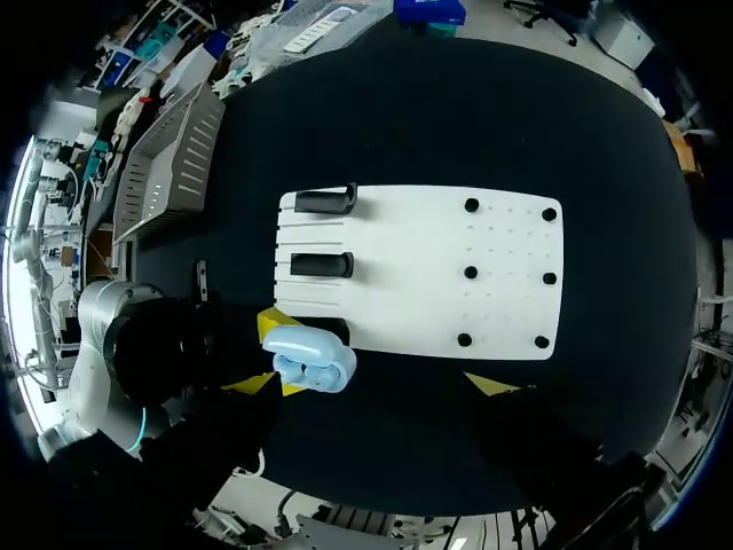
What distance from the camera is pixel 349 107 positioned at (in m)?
0.231

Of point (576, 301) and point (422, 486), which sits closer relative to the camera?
point (576, 301)

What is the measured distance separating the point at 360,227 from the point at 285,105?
0.228 metres

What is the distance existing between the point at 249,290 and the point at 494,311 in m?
0.274

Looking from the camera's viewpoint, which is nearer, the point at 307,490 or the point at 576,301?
the point at 576,301

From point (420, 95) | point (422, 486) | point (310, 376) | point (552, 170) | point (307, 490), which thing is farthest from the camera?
point (307, 490)

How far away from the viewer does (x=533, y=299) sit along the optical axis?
188 mm

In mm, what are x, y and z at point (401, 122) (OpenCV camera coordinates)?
(33, -181, 217)

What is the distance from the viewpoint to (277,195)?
0.257 m

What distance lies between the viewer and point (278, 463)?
0.288 metres

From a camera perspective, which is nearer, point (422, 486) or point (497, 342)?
point (497, 342)

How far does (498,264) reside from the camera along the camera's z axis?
7.70 inches

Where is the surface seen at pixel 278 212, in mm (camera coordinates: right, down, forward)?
(-105, -85, 250)

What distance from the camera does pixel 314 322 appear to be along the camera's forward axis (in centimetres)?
22.1

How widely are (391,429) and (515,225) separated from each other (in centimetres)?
24.8

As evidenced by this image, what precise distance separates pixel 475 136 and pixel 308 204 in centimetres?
18.6

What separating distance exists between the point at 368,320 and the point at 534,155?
0.817 ft

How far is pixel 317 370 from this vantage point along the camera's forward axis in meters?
0.127

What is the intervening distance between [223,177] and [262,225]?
0.415 feet

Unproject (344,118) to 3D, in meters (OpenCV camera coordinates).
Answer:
(-0.032, -0.200, 0.233)

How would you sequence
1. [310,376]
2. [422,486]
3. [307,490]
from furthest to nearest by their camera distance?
[307,490] → [422,486] → [310,376]

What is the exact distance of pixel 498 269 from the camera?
0.642 feet

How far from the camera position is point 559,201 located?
0.181 meters
